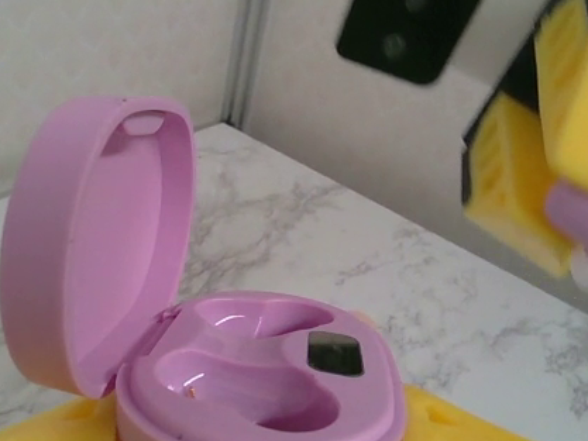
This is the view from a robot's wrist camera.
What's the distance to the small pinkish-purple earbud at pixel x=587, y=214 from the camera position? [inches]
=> about 4.9 in
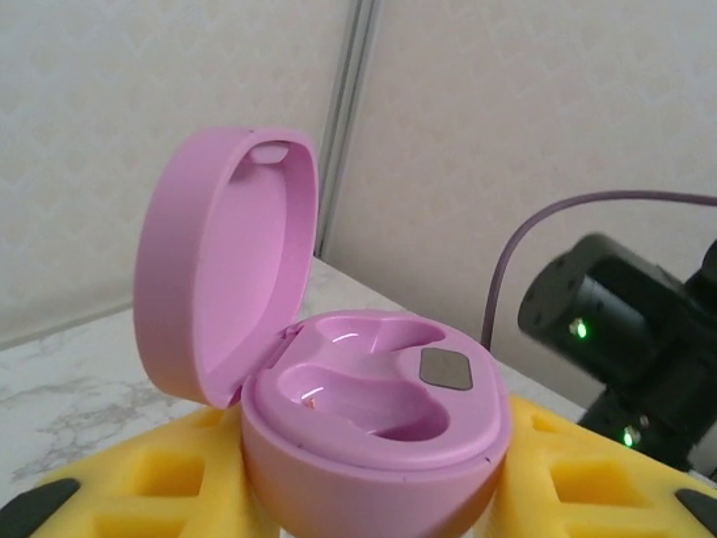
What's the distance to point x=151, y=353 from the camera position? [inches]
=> about 2.6 in
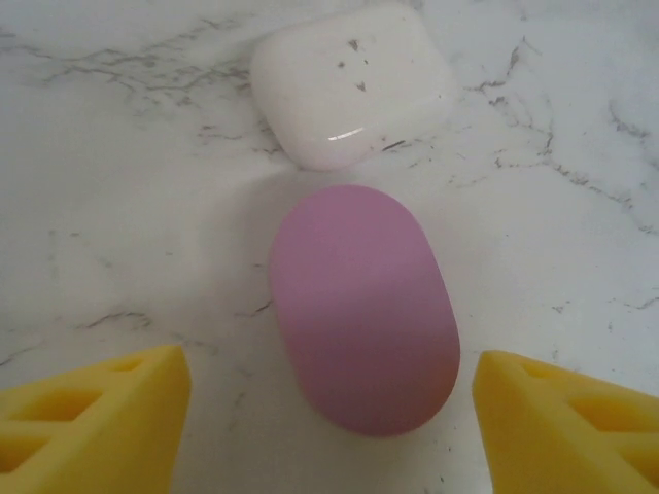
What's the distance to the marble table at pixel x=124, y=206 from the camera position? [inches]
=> about 4.4 in
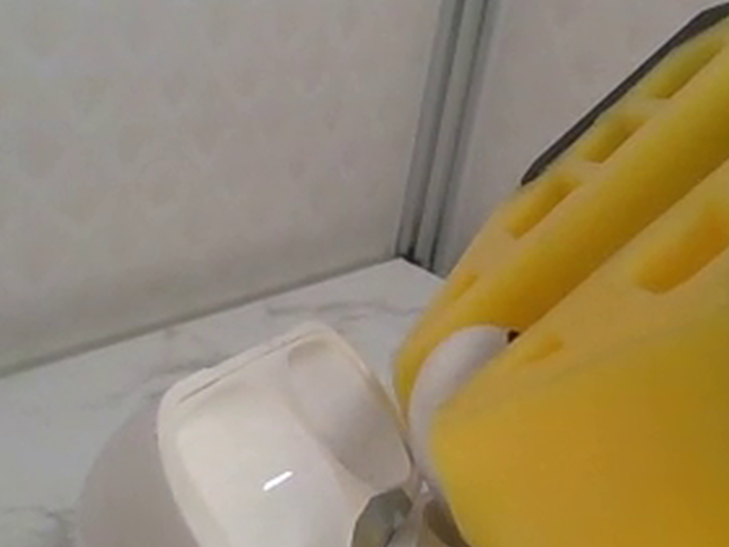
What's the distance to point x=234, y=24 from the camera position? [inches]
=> about 27.1 in
